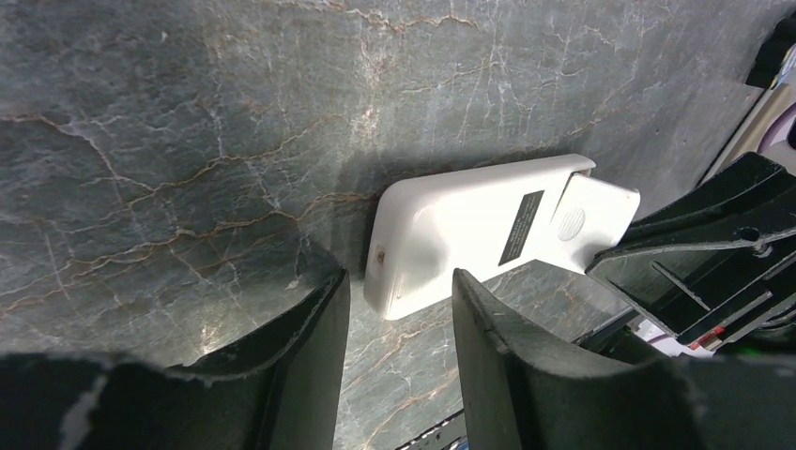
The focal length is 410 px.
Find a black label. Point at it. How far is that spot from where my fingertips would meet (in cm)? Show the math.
Where the fingertips would meet: at (399, 277), depth ≈ 14.9 cm
Black label: at (531, 201), depth ≈ 17.4 cm
Forward = object depth − fingertip depth = 17.4 − 14.9 = 2.5 cm
Right of the fingertips ≈ 5.6 cm
Down from the fingertips ≈ -2.9 cm
Straight-line distance = √(forward² + right² + down²) = √(2.5² + 5.6² + (-2.9)²) = 6.8 cm
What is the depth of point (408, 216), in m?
0.13
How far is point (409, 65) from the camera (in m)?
0.12
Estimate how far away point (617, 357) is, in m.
0.49
